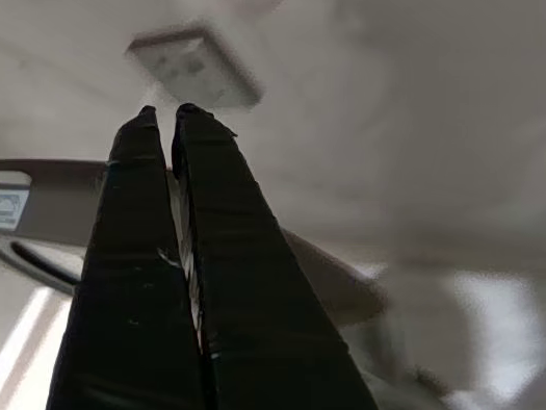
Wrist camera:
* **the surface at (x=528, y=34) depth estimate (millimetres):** 389
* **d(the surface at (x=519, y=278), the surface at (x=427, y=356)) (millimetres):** 99
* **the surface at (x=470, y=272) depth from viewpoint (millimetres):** 633
